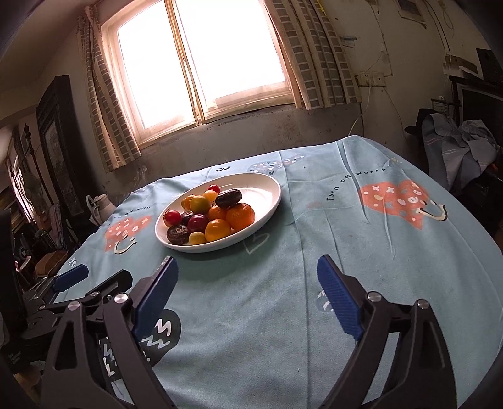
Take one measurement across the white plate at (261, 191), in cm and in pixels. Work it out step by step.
True span ≈ 24.4 cm
Edges: (160, 241), (279, 184)
Span in the image = √((279 - 160)² + (241 - 184)²) = 132 px
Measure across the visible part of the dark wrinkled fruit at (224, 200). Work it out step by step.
True span ≈ 4.4 cm
Edges: (215, 204), (241, 194)
Span in the image = √((241 - 215)² + (204 - 194)²) = 28 px
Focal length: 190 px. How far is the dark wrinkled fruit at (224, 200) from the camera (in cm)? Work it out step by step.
Depth = focal length · true span / span in the image = 190 · 4.4 / 28 = 29.9 cm
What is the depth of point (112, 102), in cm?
87.5
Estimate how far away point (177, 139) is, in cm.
110.6
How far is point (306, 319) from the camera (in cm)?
15.9
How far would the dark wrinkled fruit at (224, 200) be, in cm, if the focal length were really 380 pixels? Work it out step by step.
Depth = focal length · true span / span in the image = 380 · 4.4 / 28 = 59.7 cm
